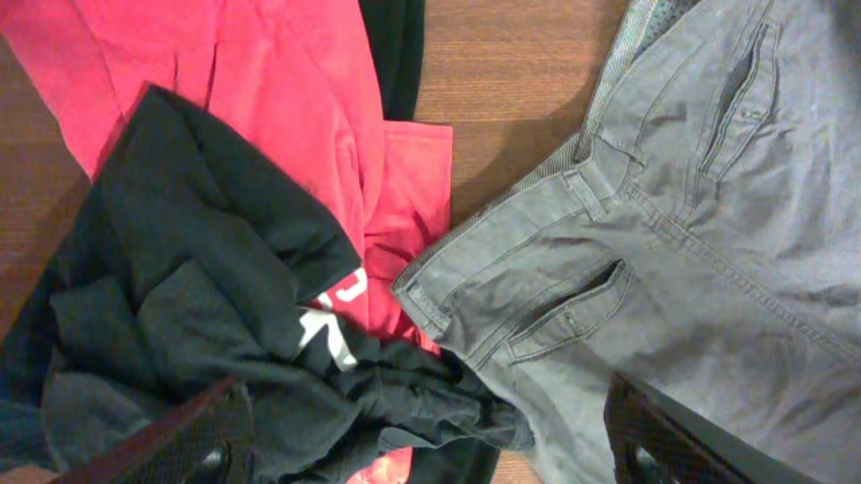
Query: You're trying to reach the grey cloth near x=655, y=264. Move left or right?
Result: Right
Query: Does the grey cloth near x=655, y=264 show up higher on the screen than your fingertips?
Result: Yes
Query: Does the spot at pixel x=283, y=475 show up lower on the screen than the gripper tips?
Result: Yes
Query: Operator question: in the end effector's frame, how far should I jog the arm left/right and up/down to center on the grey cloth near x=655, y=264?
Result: Right by 7.3 inches, then down by 4.0 inches
